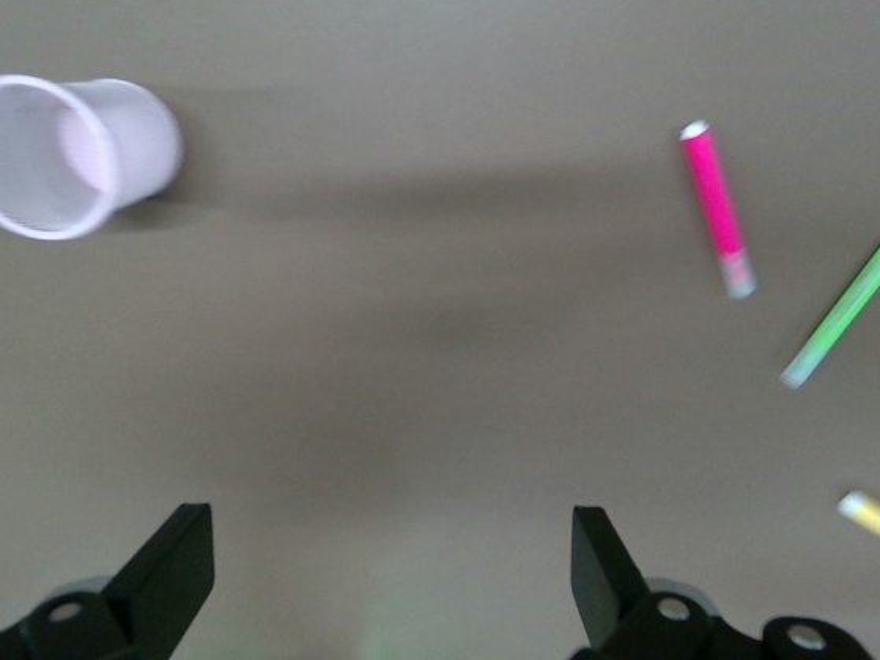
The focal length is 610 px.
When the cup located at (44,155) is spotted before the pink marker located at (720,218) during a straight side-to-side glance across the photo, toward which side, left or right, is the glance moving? right
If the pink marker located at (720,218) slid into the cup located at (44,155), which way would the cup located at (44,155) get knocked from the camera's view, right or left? left
